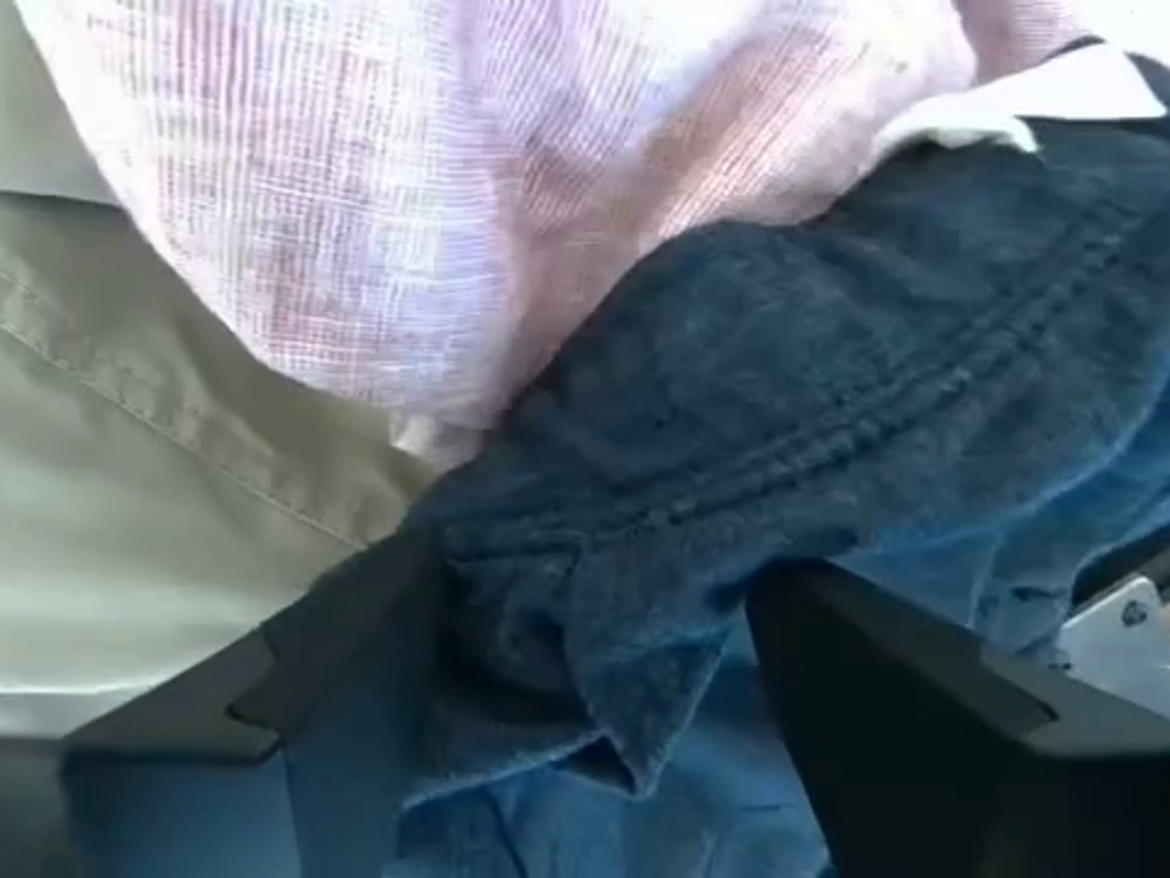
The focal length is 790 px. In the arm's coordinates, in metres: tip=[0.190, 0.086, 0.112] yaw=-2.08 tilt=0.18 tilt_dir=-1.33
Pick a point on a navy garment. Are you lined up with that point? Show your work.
Navy garment: at (603, 586)
Spot straight below the gripper: (601, 576)
Offset right in the picture ~ -0.003 m
Offset up in the picture ~ 0.004 m
Picture right, in the arm's axes = (cos(yaw), sin(yaw)) = (cos(-2.08), sin(-2.08)) = (-0.487, -0.873)
Picture up, in the arm's axes = (-sin(yaw), cos(yaw)) = (0.873, -0.487)
Move = offset right * picture right + offset up * picture up = -0.003 * (-0.487, -0.873) + 0.004 * (0.873, -0.487) = (0.005, 0.001) m
New position = tip + move = (0.190, 0.086) + (0.005, 0.001) = (0.195, 0.087) m
Distance to move = sqrt(0.005**2 + 0.001**2) = 0.005 m
Lined up (within 0.02 m)? 0.005 < 0.02, so yes
